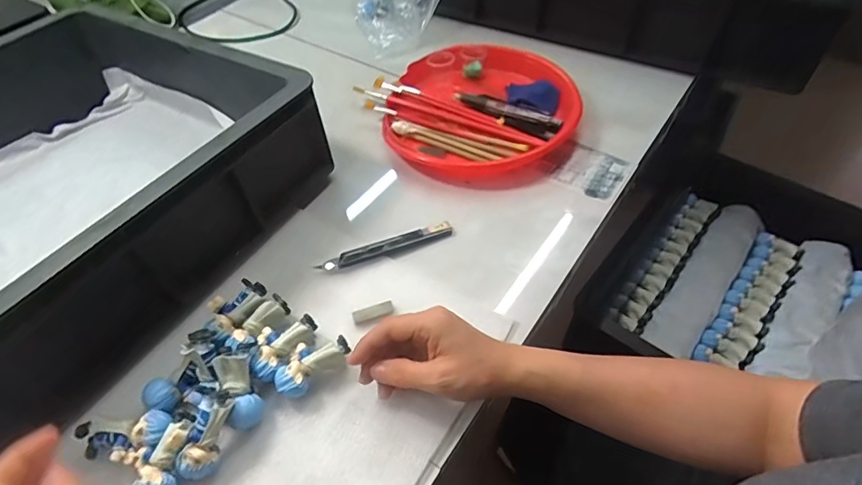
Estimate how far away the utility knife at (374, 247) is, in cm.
47.0
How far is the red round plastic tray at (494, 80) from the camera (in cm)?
60.0
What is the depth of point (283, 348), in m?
0.378
